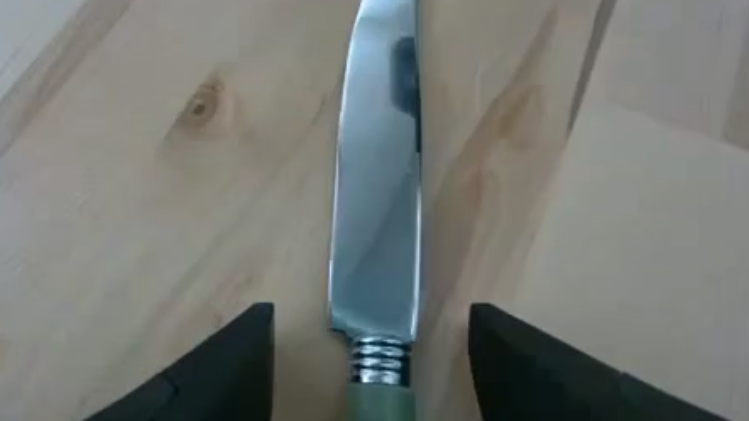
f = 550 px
From fingertips to the green-handled knife at column 381, row 191, what's the distance? Give it in metres. Tell me briefly.

0.029 m away.

